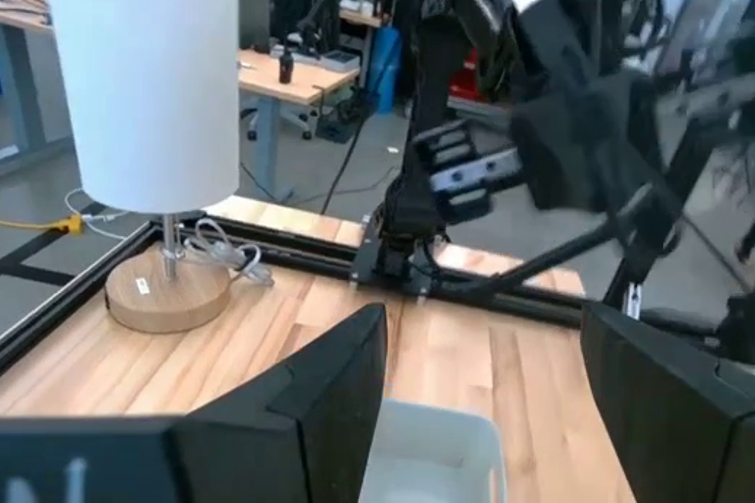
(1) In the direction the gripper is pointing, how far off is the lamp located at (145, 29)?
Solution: 34.6 centimetres
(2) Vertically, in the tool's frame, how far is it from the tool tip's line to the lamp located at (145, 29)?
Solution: up by 9.2 centimetres
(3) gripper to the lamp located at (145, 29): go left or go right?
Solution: left
